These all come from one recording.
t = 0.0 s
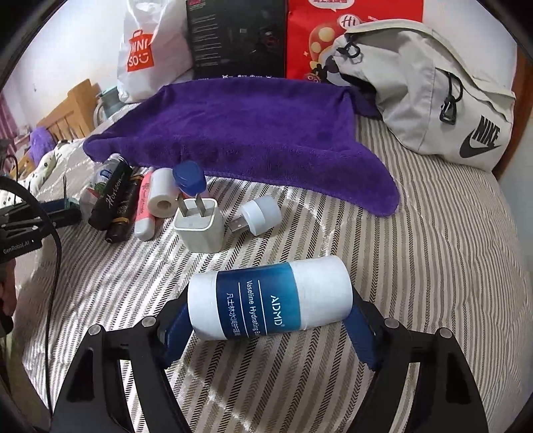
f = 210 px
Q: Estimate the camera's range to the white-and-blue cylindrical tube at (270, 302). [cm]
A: around 8.1 cm
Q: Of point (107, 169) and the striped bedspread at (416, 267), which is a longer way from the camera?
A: point (107, 169)
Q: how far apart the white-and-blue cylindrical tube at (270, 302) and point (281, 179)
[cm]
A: around 10.9 cm
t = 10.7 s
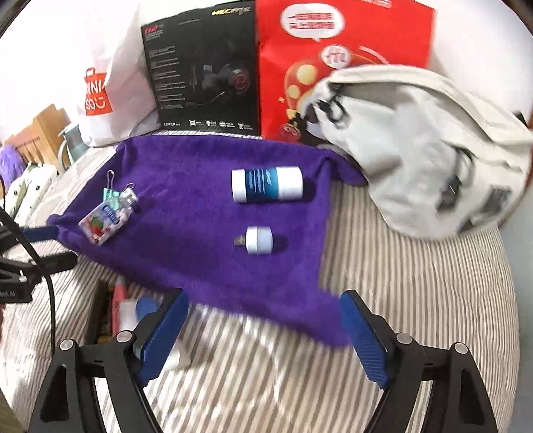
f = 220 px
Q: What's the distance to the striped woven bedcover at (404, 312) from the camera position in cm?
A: around 17.0 cm
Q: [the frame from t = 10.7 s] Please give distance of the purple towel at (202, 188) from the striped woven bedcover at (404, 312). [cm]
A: around 27.0 cm
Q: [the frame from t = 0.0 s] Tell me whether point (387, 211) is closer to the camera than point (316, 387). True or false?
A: false
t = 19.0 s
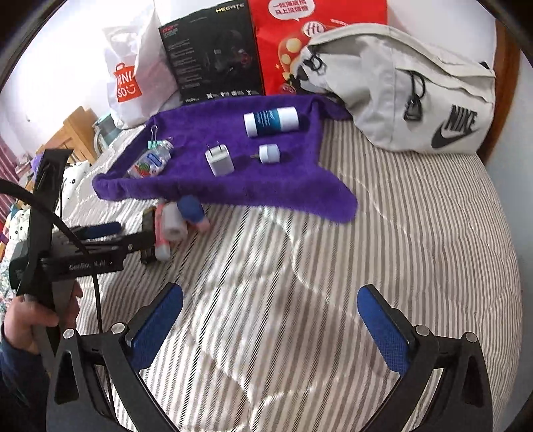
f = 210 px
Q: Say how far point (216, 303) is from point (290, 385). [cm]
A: around 9.6 cm
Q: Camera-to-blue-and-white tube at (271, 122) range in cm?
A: around 25.8 cm
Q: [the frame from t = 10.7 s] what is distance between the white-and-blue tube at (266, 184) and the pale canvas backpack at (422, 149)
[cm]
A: around 16.0 cm
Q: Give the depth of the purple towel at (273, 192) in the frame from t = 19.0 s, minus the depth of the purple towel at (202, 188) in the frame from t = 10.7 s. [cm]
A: -8.0 cm
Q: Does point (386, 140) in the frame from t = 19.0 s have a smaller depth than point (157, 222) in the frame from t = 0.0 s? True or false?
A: false
